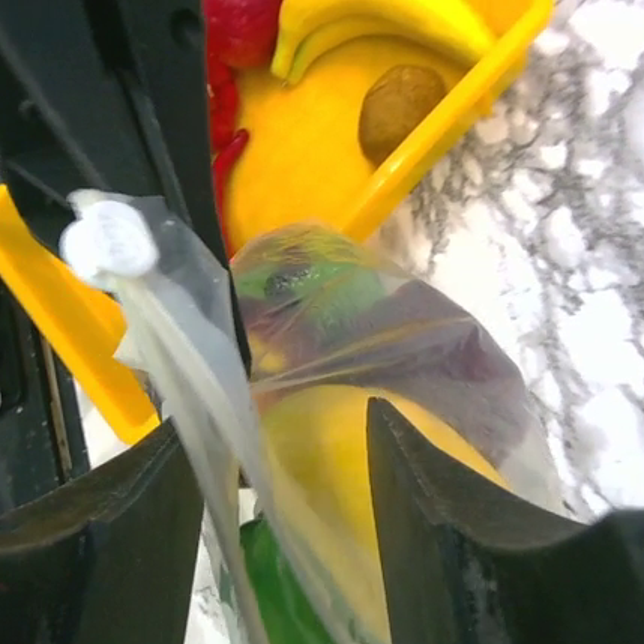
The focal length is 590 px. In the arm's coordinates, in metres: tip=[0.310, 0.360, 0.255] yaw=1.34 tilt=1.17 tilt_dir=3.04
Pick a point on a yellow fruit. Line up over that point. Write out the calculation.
Yellow fruit: at (314, 431)
Spot straight below the gripper: (322, 426)
Gap right in the picture ~ -0.002 m
Gap up in the picture ~ -0.001 m
Picture right, in the arm's axes = (cos(yaw), sin(yaw)) = (cos(1.34), sin(1.34)) = (0.229, 0.973)
Picture up, in the arm's axes = (-sin(yaw), cos(yaw)) = (-0.973, 0.229)
Move = gap right * picture right + gap up * picture up = -0.002 * (0.229, 0.973) + (-0.001) * (-0.973, 0.229) = (0.001, -0.002) m
Target = tip + move = (0.310, 0.360) + (0.001, -0.002) = (0.311, 0.358) m
Distance to move = sqrt(0.001**2 + (-0.002)**2) = 0.002 m
Already lined up (within 0.02 m)? 0.002 < 0.02, so yes
